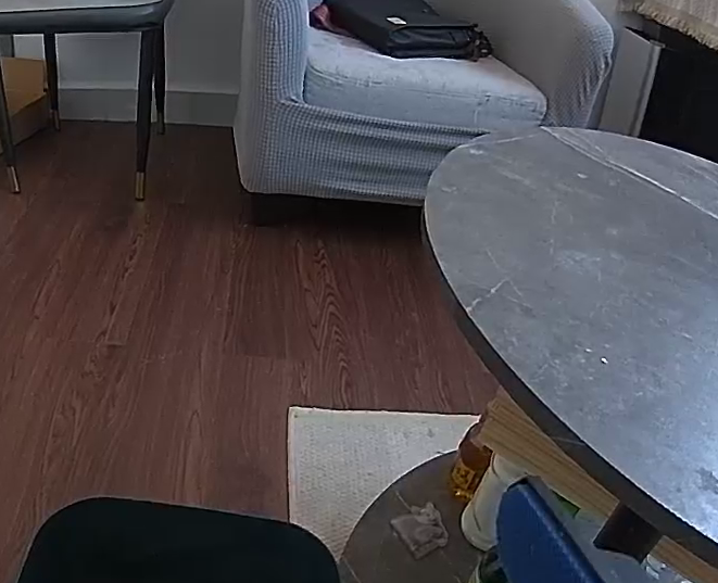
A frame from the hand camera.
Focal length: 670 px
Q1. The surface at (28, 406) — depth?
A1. 0.867 meters

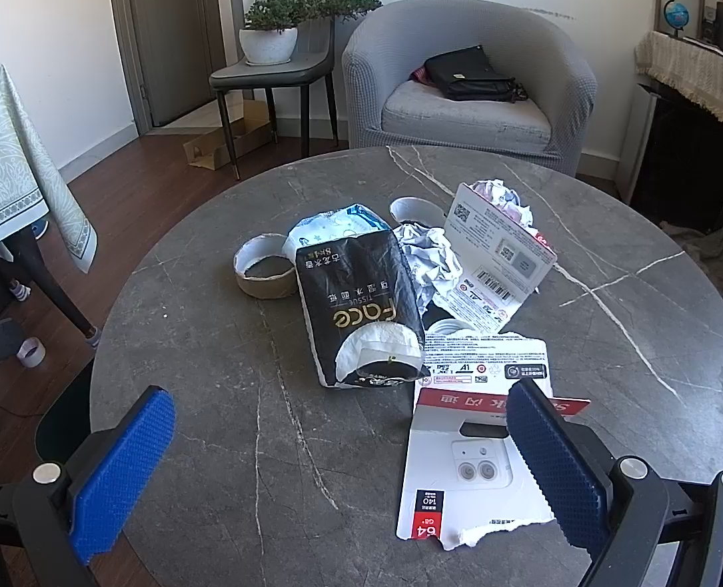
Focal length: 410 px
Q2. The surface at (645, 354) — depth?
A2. 0.219 meters

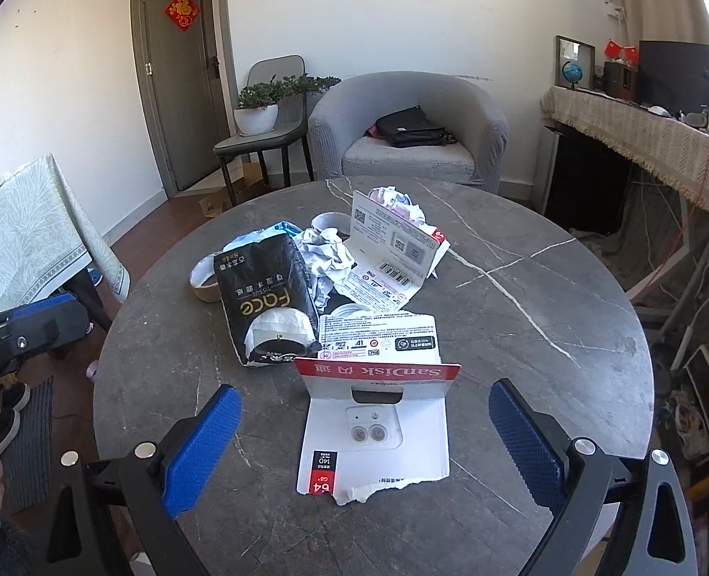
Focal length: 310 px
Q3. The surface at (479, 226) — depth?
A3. 0.305 meters

